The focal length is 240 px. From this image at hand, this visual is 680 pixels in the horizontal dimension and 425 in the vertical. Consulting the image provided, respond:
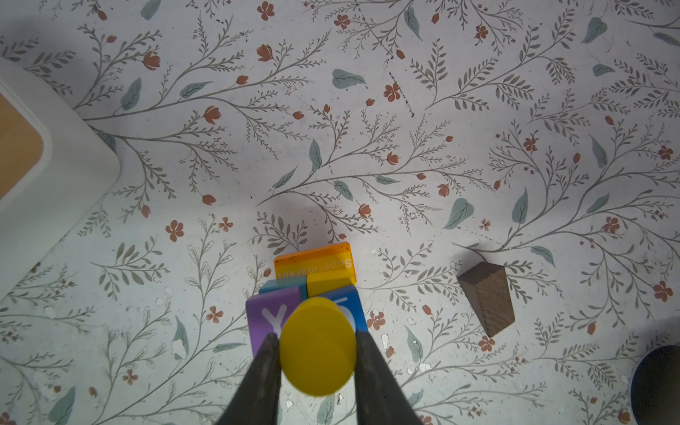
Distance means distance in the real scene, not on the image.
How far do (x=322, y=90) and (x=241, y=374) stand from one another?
25.4cm

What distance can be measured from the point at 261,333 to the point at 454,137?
229mm

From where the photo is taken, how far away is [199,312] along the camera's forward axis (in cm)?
21.3

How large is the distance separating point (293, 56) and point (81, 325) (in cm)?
29.8

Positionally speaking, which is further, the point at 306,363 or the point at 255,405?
the point at 306,363

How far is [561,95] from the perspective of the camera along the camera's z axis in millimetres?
235

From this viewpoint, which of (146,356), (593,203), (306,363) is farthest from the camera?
(593,203)

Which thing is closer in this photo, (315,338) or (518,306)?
(315,338)

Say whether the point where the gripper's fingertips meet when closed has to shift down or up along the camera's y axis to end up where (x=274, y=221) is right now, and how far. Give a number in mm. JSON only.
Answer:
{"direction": "up", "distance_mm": 41}

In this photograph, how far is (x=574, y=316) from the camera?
223 mm

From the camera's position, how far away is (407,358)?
217mm

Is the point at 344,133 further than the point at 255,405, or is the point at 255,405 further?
the point at 344,133

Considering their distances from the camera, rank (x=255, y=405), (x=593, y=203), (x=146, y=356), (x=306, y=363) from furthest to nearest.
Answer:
(x=593, y=203)
(x=146, y=356)
(x=306, y=363)
(x=255, y=405)

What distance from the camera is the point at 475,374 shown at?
0.218 m

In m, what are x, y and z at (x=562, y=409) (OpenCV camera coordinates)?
(0.223, 0.170, 0.218)

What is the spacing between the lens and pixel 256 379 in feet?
0.229

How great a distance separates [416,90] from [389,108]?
0.105ft

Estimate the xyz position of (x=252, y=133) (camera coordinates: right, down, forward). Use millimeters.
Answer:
(-63, -67, 223)

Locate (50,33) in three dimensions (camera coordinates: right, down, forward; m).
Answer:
(-0.253, -0.157, 0.222)

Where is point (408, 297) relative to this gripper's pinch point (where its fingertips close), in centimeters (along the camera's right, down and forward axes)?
(8.3, 2.4, 12.6)

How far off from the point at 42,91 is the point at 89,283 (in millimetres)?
156

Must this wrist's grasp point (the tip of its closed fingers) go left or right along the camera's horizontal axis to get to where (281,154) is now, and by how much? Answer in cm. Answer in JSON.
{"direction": "left", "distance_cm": 3.5}

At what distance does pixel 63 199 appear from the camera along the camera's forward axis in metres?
0.185

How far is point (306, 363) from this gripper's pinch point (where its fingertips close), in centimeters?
0.8

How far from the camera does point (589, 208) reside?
0.229 metres

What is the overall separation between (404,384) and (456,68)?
0.933 ft

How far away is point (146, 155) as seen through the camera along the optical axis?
219mm
